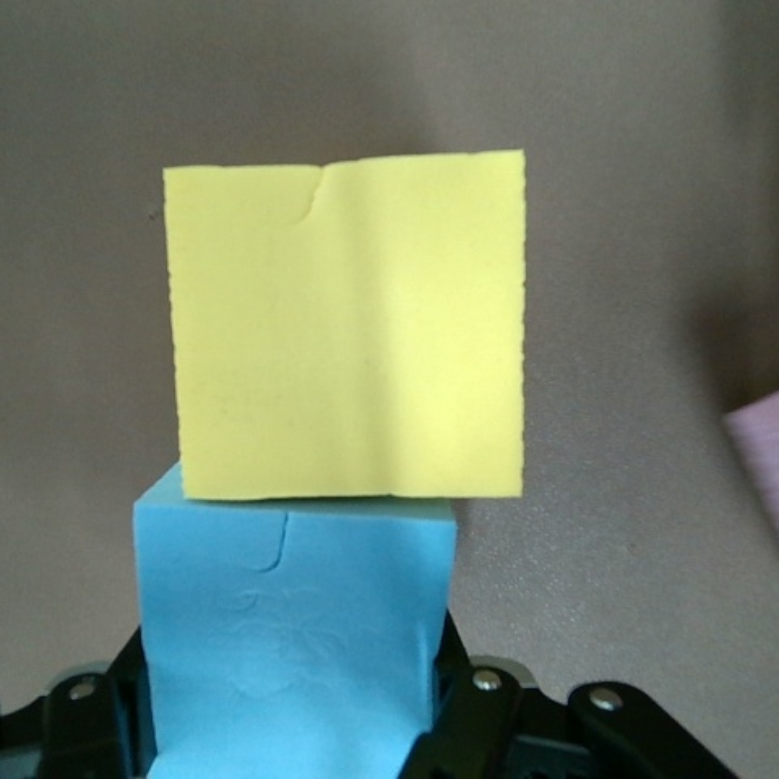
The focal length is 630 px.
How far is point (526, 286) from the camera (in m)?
0.164
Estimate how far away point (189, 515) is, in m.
0.109
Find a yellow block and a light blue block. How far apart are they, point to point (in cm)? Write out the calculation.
Yellow block: at (349, 292), depth ≈ 10.6 cm
Light blue block: at (292, 612), depth ≈ 11.1 cm
Gap in the image plane ≈ 5.7 cm
Depth gap = 11.1 − 10.6 = 0.5 cm
Distance = √(gap in the image plane² + depth gap²) = √(5.7² + 0.5²) = 5.7 cm
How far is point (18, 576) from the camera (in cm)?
18.3
